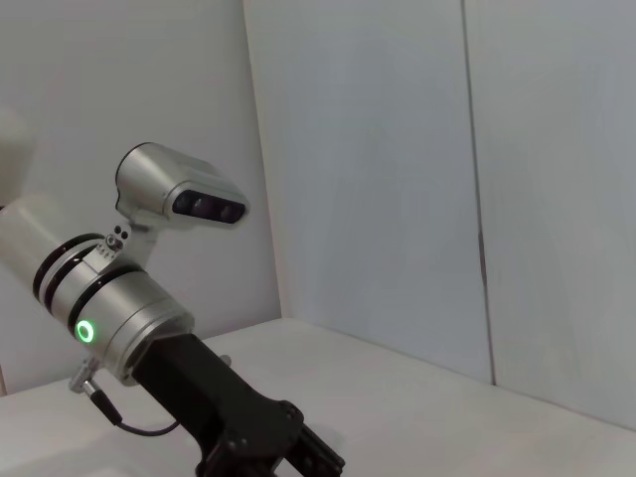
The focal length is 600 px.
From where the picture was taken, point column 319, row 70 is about 71.3cm away.
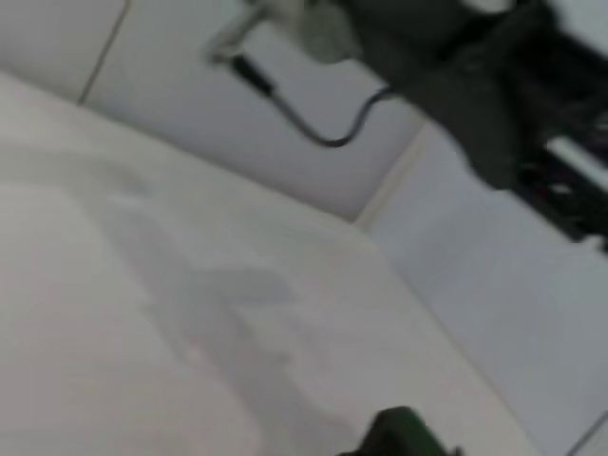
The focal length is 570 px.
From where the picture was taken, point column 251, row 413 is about 32.2cm away.
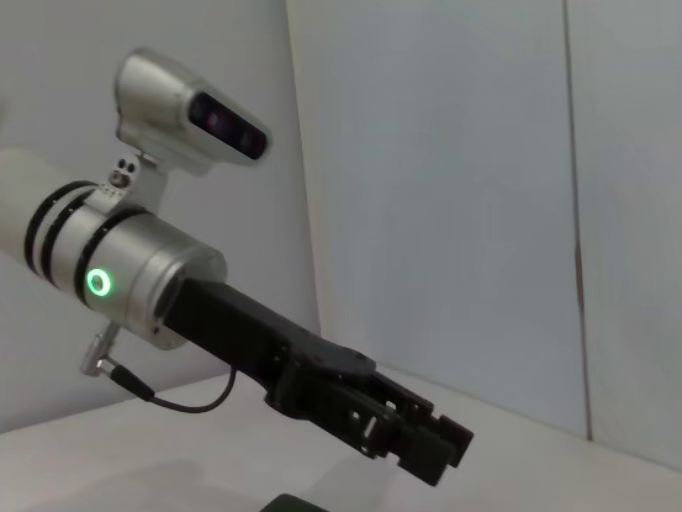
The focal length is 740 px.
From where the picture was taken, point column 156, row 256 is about 36.2cm away.
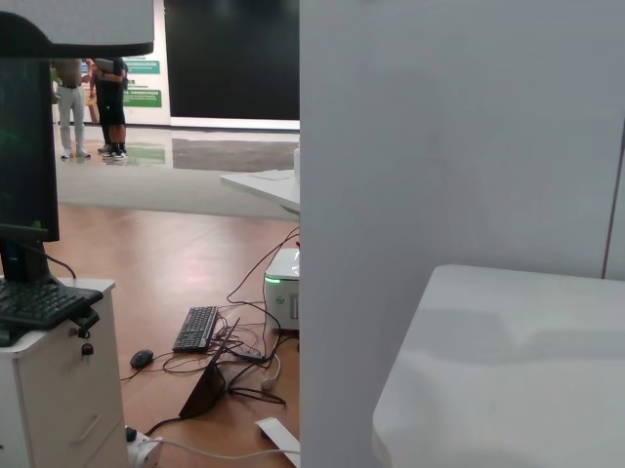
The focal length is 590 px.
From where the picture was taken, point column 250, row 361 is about 199.2cm away.
